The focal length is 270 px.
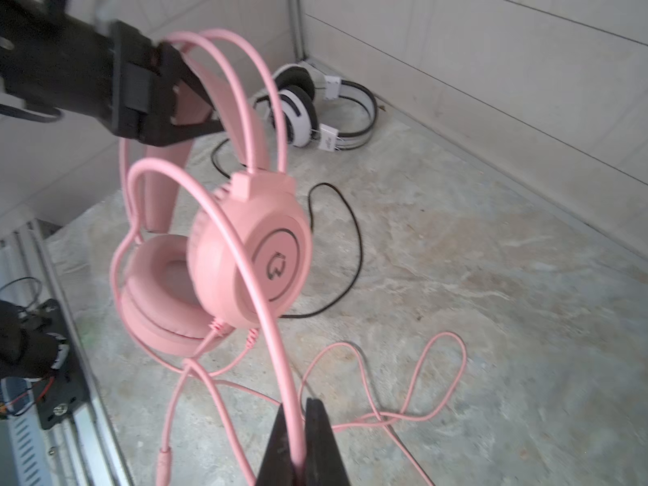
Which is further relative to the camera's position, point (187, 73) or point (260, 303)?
point (187, 73)

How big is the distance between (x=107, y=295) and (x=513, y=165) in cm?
75.1

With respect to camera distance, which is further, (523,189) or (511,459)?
(523,189)

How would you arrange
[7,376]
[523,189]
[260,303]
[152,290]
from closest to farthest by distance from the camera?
1. [260,303]
2. [152,290]
3. [7,376]
4. [523,189]

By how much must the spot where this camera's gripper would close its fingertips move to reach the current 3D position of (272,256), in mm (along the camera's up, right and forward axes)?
(46, -29, 103)

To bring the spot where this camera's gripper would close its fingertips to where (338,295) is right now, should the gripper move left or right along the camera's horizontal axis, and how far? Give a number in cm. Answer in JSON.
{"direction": "right", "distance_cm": 2.9}

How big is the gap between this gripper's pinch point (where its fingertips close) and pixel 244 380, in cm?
33.3

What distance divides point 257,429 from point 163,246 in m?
0.268

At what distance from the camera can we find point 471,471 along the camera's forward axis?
1.049 feet

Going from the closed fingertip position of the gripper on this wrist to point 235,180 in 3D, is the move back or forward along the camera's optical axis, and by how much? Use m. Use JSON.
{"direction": "forward", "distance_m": 0.082}

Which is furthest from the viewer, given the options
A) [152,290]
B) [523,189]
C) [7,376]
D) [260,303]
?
[523,189]

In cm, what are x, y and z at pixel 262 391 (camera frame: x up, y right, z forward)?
(-19.7, -8.9, 37.0)

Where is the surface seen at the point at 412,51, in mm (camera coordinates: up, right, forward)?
(326, 160, 542)

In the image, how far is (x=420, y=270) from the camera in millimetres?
439

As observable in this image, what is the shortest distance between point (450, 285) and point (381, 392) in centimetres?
18.1

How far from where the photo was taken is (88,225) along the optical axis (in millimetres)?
527

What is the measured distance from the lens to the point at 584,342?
380 mm

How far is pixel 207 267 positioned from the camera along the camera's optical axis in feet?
0.540

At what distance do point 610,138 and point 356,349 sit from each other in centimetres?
42.8

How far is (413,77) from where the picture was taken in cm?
56.9

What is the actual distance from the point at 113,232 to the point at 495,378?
686 millimetres

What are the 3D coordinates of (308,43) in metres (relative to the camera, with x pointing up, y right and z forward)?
(0.473, -0.044, 0.732)

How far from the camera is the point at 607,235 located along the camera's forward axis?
1.529ft

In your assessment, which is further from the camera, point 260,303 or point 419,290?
point 419,290

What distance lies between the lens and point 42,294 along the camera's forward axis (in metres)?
0.457

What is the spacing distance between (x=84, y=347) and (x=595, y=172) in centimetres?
82.9

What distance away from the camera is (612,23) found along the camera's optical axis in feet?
1.151
